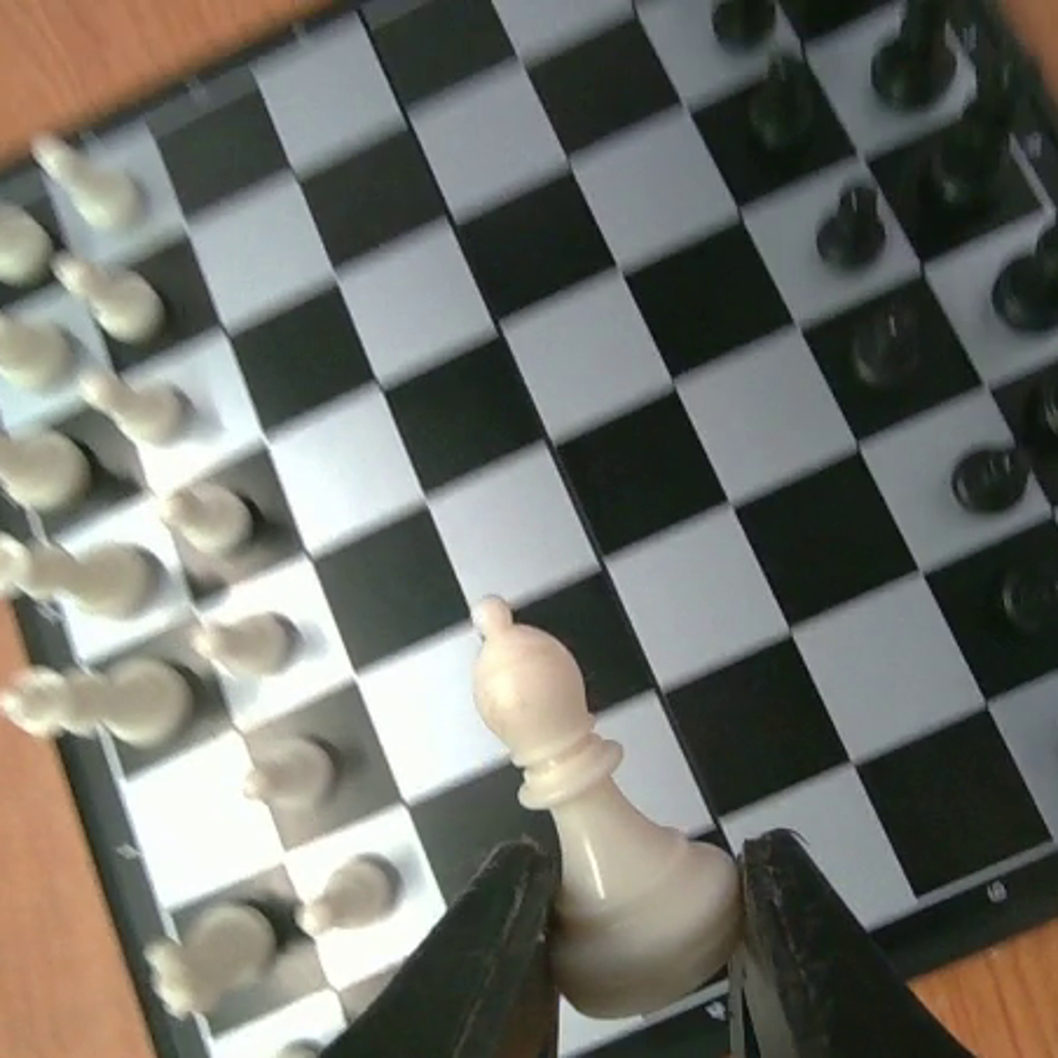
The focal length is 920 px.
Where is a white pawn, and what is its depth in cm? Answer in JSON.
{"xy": [120, 298], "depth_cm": 22.6}
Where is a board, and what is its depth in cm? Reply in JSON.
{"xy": [509, 333], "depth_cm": 22.1}
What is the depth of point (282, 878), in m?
0.211
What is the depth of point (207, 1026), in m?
0.209
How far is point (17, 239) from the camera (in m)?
0.235
